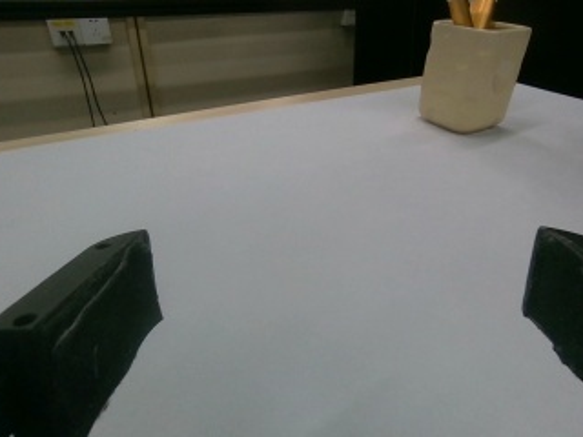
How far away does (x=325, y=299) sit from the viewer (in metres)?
0.224

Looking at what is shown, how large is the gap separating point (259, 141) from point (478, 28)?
10.20 inches

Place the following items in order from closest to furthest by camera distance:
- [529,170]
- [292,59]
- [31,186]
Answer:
[31,186]
[529,170]
[292,59]

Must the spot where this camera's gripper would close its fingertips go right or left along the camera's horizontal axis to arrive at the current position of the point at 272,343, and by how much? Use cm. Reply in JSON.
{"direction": "left", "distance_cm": 2.2}

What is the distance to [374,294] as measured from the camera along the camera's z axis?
8.93 inches

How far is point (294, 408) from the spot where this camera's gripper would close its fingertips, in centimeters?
9.3

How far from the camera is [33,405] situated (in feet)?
0.207

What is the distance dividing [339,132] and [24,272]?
0.320m

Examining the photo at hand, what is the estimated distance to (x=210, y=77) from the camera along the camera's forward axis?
154.7cm

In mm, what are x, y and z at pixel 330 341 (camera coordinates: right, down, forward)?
(20, 62, 199)

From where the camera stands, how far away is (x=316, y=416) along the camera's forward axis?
0.546 ft

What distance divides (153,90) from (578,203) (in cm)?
143.3

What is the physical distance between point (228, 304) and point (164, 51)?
1.417 meters

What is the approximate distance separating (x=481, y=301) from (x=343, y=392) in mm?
103

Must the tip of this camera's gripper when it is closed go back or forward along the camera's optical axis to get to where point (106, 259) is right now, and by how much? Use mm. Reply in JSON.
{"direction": "back", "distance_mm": 33}

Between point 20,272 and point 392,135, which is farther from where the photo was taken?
point 392,135

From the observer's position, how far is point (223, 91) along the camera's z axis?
160.6cm

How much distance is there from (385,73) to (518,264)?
4.056ft

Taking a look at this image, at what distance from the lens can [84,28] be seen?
1.225m

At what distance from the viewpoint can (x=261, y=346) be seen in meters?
0.196

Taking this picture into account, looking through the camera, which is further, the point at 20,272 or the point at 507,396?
the point at 20,272

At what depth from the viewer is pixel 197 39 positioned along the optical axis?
1451 millimetres

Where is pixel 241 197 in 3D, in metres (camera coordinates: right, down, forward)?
(-0.040, -0.017, 0.316)

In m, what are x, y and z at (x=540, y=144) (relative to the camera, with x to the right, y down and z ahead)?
(0.272, -0.081, 0.423)

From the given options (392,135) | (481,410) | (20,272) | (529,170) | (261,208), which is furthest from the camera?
(392,135)

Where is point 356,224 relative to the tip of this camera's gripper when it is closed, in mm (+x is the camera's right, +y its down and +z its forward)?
(34, -3, 172)

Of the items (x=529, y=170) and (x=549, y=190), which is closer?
(x=549, y=190)
